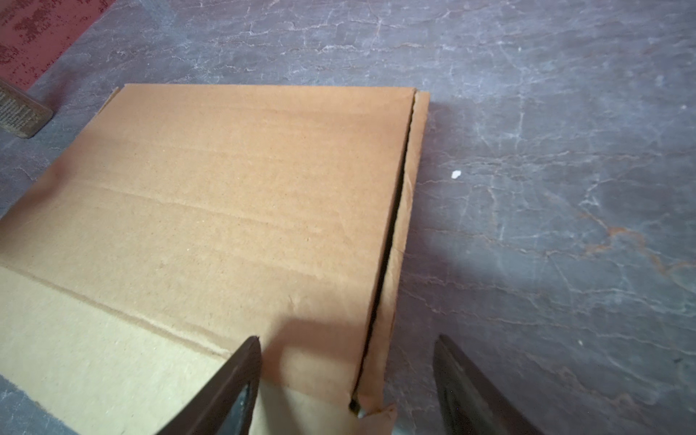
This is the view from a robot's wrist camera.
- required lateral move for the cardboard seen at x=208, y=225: left
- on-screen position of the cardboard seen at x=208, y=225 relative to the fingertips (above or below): above
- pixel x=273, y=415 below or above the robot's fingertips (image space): below
